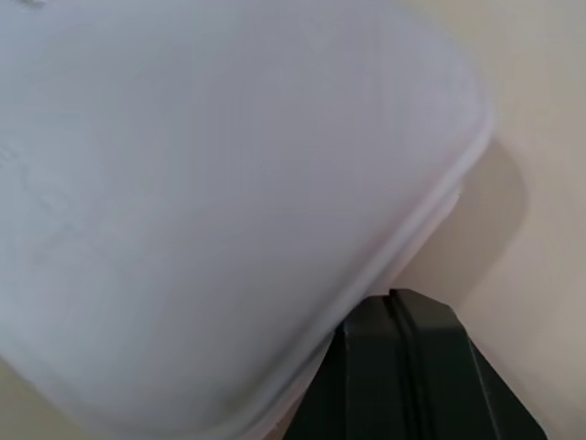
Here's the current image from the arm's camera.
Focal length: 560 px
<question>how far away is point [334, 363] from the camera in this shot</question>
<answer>6.6 cm.</answer>
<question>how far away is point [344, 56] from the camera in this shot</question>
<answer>9.9 cm.</answer>
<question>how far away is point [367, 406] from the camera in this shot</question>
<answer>6.1 cm.</answer>
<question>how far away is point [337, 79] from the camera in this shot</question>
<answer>9.6 cm.</answer>
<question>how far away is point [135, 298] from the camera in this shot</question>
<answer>8.0 cm.</answer>
